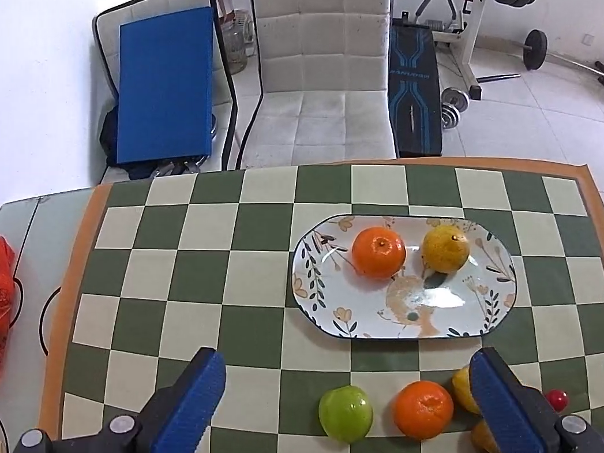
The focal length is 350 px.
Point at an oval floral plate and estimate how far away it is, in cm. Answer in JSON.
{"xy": [320, 306], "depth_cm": 40.4}
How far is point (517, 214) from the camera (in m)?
0.482
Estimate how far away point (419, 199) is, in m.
0.489
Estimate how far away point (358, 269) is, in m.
0.423
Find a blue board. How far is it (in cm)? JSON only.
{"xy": [167, 87], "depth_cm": 80.1}
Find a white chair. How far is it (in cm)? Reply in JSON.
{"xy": [323, 64], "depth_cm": 96.4}
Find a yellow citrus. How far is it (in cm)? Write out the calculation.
Pixel: (445, 250)
Edges: (445, 223), (445, 273)
Span in the image = 273 - 223 = 50 px
Real span: about 5.9 cm
Depth = focal length * real span / span in the image = 350 * 5.9 / 50 = 41.3 cm
